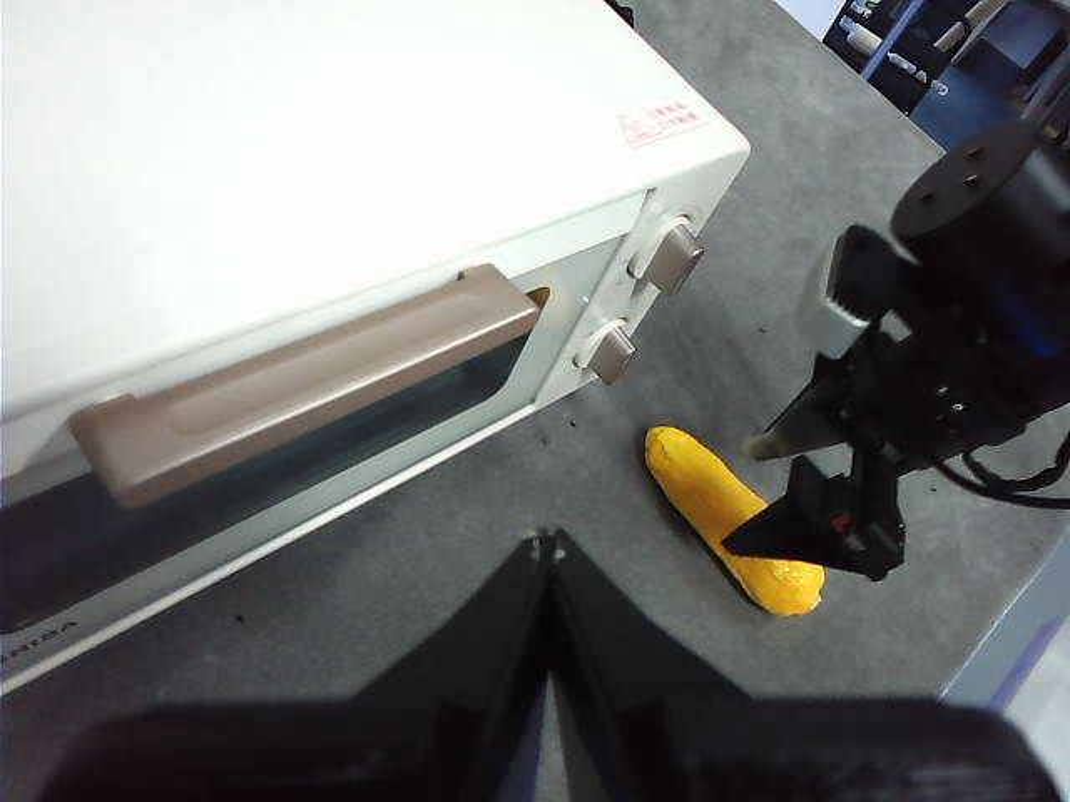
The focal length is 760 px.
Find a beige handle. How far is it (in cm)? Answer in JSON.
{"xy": [157, 443], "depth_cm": 18.8}
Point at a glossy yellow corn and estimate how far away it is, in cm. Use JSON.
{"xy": [699, 485], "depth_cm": 44.5}
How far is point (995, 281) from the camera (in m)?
0.290
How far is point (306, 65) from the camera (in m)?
0.268
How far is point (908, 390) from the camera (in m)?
0.334
